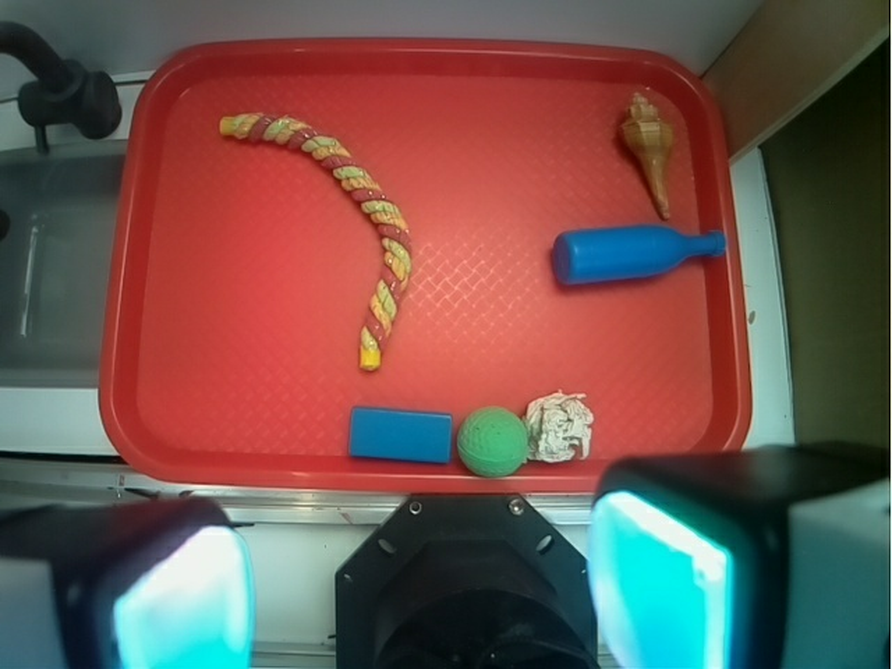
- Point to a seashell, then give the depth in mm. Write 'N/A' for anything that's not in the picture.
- (651, 147), 298 mm
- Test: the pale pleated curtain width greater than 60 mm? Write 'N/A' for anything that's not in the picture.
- N/A
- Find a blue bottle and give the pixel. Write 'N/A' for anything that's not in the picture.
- (620, 257)
